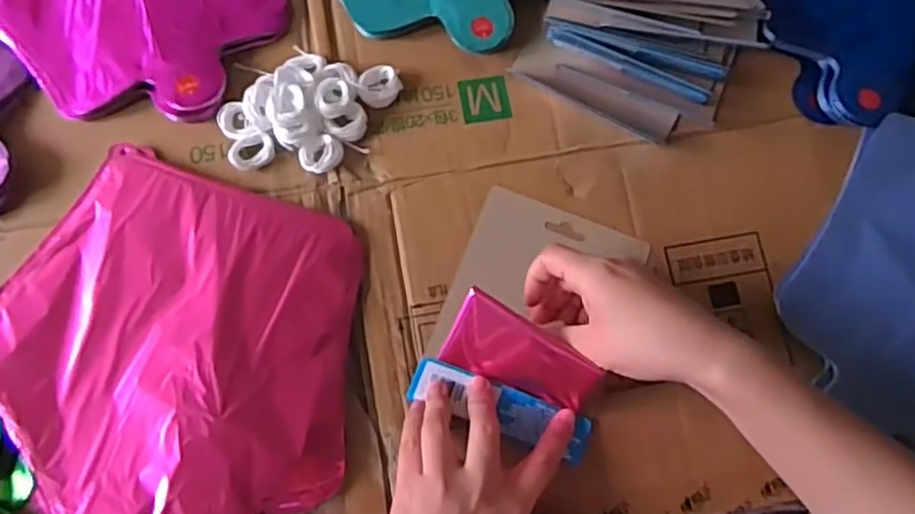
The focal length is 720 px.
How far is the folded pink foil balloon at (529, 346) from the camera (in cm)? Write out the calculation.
Edges: (454, 320), (596, 389)
Physical size ≈ 9.7 cm
Size in pixels = √((596 − 454)² + (389 − 320)²) = 158 px
Distance from the camera = focal length × physical size ÷ size in pixels = 720 × 9.7 ÷ 158 = 44.2 cm
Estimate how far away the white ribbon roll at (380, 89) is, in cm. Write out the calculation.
Edges: (356, 85), (403, 85)
Physical size ≈ 3.2 cm
Size in pixels = 403 − 356 = 47 px
Distance from the camera = focal length × physical size ÷ size in pixels = 720 × 3.2 ÷ 47 = 49.0 cm
